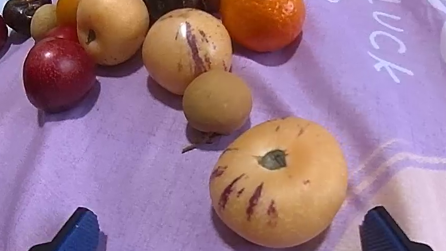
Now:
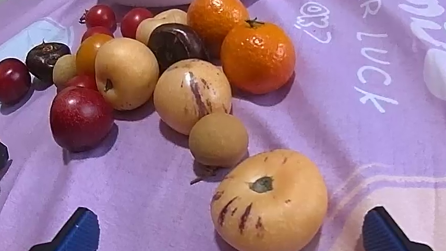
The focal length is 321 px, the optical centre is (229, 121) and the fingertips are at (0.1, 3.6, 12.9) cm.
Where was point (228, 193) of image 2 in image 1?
[233, 170]
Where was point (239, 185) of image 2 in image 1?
[245, 159]
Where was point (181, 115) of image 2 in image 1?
[174, 72]
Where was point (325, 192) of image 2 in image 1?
[346, 173]
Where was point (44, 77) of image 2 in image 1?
[22, 30]
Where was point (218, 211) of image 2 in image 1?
[219, 190]
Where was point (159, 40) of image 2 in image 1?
out of view
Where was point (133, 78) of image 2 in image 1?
[119, 28]
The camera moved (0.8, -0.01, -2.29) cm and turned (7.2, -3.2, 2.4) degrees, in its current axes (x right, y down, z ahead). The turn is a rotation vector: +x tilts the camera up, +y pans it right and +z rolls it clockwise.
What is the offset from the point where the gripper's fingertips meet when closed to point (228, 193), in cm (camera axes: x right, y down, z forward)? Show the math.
In image 1: (233, 170)
Lens distortion: small
Without the rotation = (233, 170) rotated by (-7.2, 3.2, -2.4) degrees = (254, 212)
Parallax in x = 254 - 228 = 26 px
Pixels from centre = 254 - 229 = 25 px
Depth = (focal length * move right - pixels from centre * move ahead) / parallax = (321 * 0.8 - 25 * (-2.29)) / 26 = (256.8 - (-57.25)) / 26 = 314.05 / 26 = 12.1 cm
Right of the camera = (x - centre x) * depth / focal length = (228 - 229) * 12.1 / 321 = 0.0 cm
Down from the camera = (y - centre y) * depth / focal length = (193 - 121) * 12.1 / 321 = 2.7 cm
Offset = (right, down, depth) - fingertips = (0.0, 2.7, 12.1) - (0.1, 3.6, 12.9) = (-0.1, -0.9, -0.8) cm
If I closed now, would that point be between the fingertips? maybe
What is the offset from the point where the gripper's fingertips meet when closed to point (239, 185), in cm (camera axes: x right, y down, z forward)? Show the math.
In image 1: (245, 159)
Lens distortion: small
Without the rotation = (245, 159) rotated by (-7.2, 3.2, -2.4) degrees = (266, 200)
Parallax in x = 266 - 239 = 27 px
Pixels from centre = 266 - 229 = 37 px
Depth = (focal length * move right - pixels from centre * move ahead) / parallax = (321 * 0.8 - 37 * (-2.29)) / 27 = (256.8 - (-84.73)) / 27 = 341.53 / 27 = 12.6 cm
Right of the camera = (x - centre x) * depth / focal length = (239 - 229) * 12.6 / 321 = 0.4 cm
Down from the camera = (y - centre y) * depth / focal length = (185 - 121) * 12.6 / 321 = 2.5 cm
Offset = (right, down, depth) - fingertips = (0.4, 2.5, 12.6) - (0.1, 3.6, 12.9) = (0.3, -1.1, -0.3) cm
If I closed now, would that point be between the fingertips? maybe
